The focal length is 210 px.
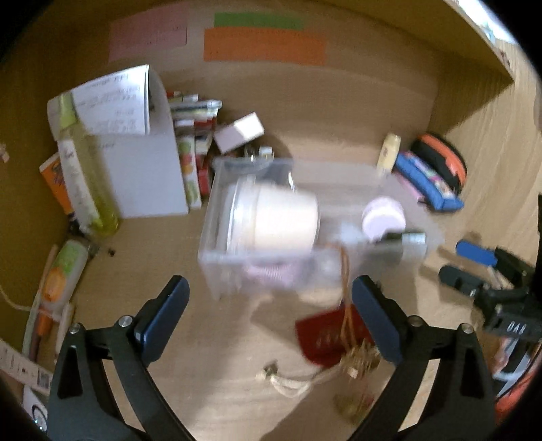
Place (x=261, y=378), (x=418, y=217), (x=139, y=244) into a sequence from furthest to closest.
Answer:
(x=139, y=244)
(x=418, y=217)
(x=261, y=378)

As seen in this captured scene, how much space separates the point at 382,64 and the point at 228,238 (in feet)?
1.42

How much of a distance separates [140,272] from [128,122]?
0.17 meters

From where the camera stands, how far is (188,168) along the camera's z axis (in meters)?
0.27

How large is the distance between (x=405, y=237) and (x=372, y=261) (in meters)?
0.06

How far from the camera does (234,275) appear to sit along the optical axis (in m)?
0.17

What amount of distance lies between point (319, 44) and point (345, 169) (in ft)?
0.76

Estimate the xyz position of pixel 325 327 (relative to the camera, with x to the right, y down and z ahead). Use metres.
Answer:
(0.048, 0.097, 0.164)

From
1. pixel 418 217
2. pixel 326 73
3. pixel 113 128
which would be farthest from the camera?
pixel 326 73

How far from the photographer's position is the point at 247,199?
14.9 cm

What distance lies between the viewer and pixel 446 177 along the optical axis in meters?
0.30

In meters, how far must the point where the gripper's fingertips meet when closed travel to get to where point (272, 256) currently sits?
0.02

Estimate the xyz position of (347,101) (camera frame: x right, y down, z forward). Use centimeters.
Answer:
(14.8, -23.0, 34.0)

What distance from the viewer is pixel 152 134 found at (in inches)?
8.16

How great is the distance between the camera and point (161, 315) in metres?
0.07

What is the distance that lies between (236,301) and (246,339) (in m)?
0.04

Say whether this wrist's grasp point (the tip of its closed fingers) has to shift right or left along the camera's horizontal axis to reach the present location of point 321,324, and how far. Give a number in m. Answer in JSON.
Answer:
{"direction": "right", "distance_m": 0.046}

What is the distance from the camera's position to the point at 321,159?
0.42 m

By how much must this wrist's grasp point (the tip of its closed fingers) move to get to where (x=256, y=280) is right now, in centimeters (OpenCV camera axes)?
(-1.3, 2.0, 5.0)

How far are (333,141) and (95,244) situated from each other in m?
0.47

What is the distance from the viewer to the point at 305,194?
0.17 m

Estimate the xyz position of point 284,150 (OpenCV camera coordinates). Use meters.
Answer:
(0.026, -0.135, 0.392)

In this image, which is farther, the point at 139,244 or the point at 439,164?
the point at 439,164

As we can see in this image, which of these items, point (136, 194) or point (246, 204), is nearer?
point (246, 204)

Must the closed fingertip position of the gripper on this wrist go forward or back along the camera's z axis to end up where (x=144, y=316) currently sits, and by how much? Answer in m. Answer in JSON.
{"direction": "back", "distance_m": 0.064}

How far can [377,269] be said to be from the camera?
199mm

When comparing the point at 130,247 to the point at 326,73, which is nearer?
the point at 130,247
